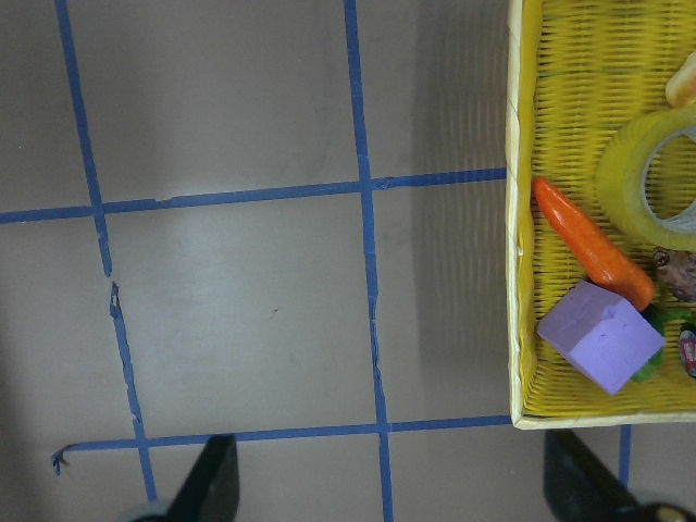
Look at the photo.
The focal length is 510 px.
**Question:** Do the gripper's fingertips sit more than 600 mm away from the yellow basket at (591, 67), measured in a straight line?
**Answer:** No

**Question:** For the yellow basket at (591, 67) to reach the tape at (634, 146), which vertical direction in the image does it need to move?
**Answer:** down

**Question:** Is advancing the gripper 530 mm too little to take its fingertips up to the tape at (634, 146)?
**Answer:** No

